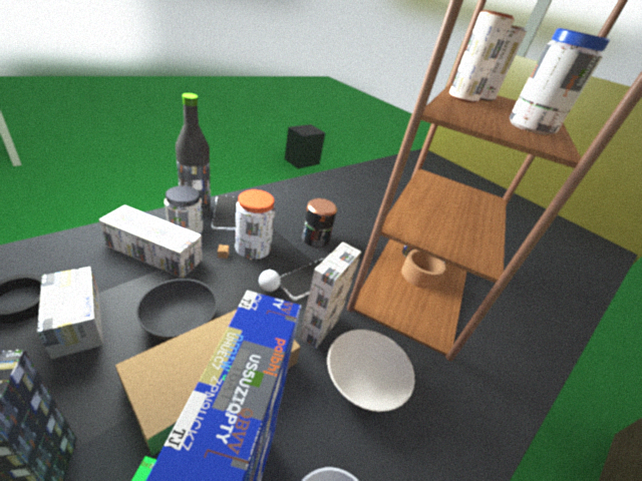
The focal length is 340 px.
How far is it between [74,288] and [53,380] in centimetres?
14.3

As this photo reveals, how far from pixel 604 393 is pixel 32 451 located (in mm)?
2205

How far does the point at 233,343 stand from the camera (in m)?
0.277

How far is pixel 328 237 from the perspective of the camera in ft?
2.879

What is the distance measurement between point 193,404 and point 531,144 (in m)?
0.497

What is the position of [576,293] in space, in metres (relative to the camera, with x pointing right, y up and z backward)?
(0.701, -0.145, -0.931)

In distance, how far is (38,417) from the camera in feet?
1.194

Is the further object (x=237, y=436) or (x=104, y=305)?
(x=104, y=305)

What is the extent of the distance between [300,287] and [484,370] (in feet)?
1.336

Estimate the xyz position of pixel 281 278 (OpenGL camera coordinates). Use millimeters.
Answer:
(-89, -85, -762)

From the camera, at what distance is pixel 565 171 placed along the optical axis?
125.7 cm

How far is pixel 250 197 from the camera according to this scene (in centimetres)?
74.5

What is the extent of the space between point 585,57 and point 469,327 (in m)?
0.439

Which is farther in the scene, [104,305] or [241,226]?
[241,226]

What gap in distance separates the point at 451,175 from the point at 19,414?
1.461 meters

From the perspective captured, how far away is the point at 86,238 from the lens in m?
0.762

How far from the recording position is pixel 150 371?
0.501 metres

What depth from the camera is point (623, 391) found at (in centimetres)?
169.4

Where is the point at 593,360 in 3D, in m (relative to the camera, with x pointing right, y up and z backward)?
(1.466, -0.645, -1.824)

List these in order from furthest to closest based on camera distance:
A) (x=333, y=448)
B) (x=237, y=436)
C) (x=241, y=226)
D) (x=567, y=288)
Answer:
(x=567, y=288), (x=241, y=226), (x=333, y=448), (x=237, y=436)

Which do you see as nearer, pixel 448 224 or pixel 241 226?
pixel 448 224

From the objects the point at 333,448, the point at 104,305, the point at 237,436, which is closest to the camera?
the point at 237,436

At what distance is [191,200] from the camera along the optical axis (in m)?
0.765
